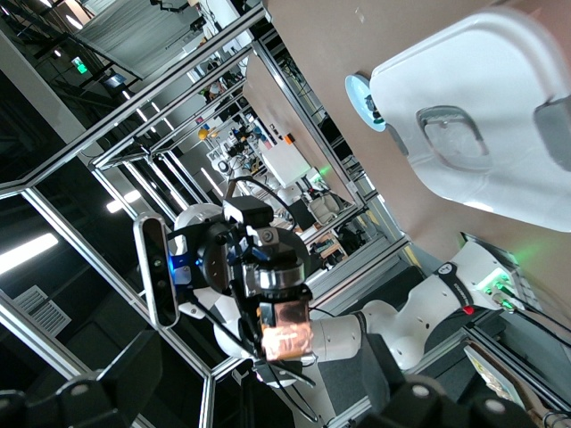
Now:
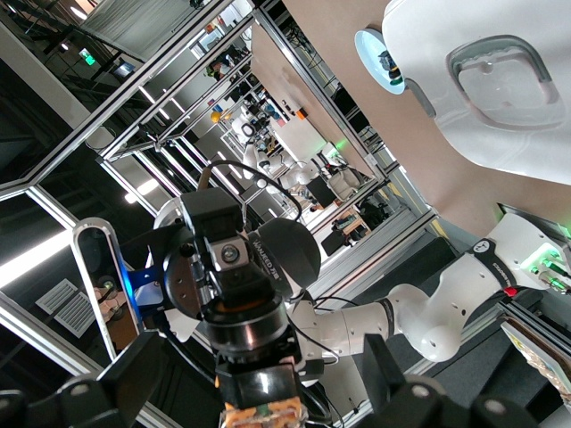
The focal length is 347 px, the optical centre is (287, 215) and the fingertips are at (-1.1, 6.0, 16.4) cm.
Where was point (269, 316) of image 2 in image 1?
[294, 271]
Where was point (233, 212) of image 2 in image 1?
[268, 211]
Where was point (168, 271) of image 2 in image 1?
[205, 255]
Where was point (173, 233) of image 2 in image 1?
[206, 228]
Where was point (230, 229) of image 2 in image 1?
[265, 222]
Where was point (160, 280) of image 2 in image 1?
[191, 264]
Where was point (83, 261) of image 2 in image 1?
[143, 244]
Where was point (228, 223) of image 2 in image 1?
[264, 217]
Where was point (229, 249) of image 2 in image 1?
[267, 233]
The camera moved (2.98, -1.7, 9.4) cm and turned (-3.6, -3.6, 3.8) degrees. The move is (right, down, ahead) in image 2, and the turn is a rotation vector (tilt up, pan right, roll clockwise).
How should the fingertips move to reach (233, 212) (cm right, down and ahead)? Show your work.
Match in image 1: (268, 211)
Lens distortion: small
Corrected for the turn = (268, 211) rotated by (3.6, 3.6, -3.8) degrees = (289, 190)
Parallax in x = 289 - 233 = 56 px
Pixels from centre = 289 - 287 = 2 px
Depth = (focal length * move right - pixels from centre * move ahead) / parallax = (347 * 2.98 - 2 * 9.4) / 56 = (1034.06 - 18.8) / 56 = 1015.26 / 56 = 18.1 cm
Right of the camera = (x - centre x) * depth / focal length = (233 - 287) * 18.1 / 347 = -2.8 cm
Down from the camera = (y - centre y) * depth / focal length = (212 - 215) * 18.1 / 347 = -0.2 cm
From the fingertips = (right, down, depth) - fingertips = (-2.8, -0.2, 18.1) - (-1.1, 6.0, 16.4) = (-1.7, -6.2, 1.7) cm
Between the fingers? no
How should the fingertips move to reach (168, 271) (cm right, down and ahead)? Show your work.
Match in image 1: (205, 255)
Lens distortion: small
Corrected for the turn = (205, 255) rotated by (3.6, 3.6, -3.8) degrees = (230, 237)
Parallax in x = 230 - 168 = 62 px
Pixels from centre = 230 - 287 = -57 px
Depth = (focal length * move right - pixels from centre * move ahead) / parallax = (347 * 2.98 - (-57) * 9.4) / 62 = (1034.06 - (-535.8)) / 62 = 1569.86 / 62 = 25.3 cm
Right of the camera = (x - centre x) * depth / focal length = (168 - 287) * 25.3 / 347 = -8.7 cm
Down from the camera = (y - centre y) * depth / focal length = (271 - 215) * 25.3 / 347 = 4.1 cm
From the fingertips = (right, down, depth) - fingertips = (-8.7, 4.1, 25.3) - (-1.1, 6.0, 16.4) = (-7.6, -1.9, 8.9) cm
Between the fingers? no
